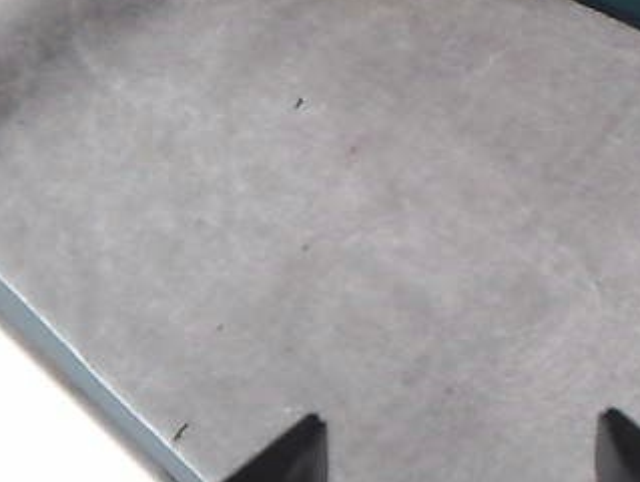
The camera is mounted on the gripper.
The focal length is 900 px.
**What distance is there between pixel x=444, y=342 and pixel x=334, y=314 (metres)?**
That's roughly 0.052 m.

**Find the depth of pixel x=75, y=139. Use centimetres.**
49.3 cm or so.

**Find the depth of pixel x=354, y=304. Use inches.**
It's roughly 14.7 in from the lens.

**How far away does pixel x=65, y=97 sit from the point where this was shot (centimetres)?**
51.0 cm.

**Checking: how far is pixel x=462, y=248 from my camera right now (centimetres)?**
About 36.1 cm from the camera.

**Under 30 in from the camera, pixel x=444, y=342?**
Yes

